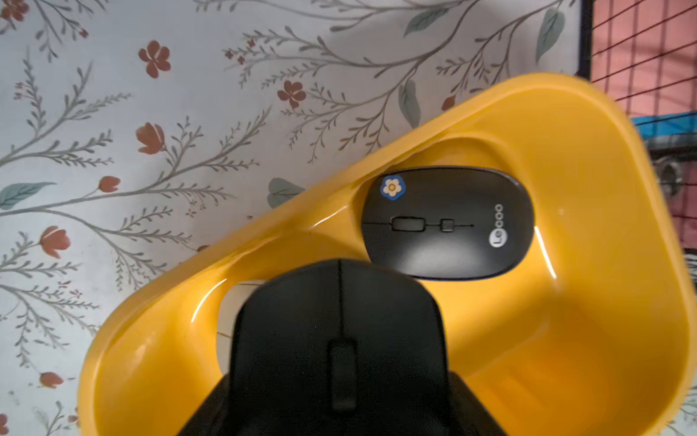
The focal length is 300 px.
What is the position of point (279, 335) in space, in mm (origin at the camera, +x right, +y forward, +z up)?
(-18, 74, -28)

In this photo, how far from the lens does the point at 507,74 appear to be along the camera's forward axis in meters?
0.184

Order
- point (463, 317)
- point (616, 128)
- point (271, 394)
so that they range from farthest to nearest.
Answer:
point (463, 317)
point (616, 128)
point (271, 394)

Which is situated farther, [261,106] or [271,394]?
[261,106]

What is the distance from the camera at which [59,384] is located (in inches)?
6.36

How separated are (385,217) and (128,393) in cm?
13.6

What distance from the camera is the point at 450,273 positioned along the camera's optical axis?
0.156 meters

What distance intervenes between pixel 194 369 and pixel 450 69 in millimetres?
219

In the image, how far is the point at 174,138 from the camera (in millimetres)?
160

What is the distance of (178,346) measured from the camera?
0.521 ft

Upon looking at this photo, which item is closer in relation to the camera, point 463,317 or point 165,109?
point 165,109

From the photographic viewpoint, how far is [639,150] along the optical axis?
12.5 centimetres

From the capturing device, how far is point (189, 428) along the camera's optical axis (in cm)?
6.9

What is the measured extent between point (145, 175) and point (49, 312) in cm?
8.9

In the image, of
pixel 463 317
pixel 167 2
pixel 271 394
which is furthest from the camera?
pixel 463 317

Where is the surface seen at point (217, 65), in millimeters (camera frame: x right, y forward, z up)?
(-72, 160, 78)

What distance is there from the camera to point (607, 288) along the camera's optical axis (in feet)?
0.524

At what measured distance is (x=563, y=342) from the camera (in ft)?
0.597

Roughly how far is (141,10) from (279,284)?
168mm

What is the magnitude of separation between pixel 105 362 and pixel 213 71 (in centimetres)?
13.7

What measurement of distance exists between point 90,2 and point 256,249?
0.484 ft

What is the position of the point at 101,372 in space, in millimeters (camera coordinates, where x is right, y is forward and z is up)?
(-90, 105, -53)

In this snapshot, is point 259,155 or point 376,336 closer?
point 376,336
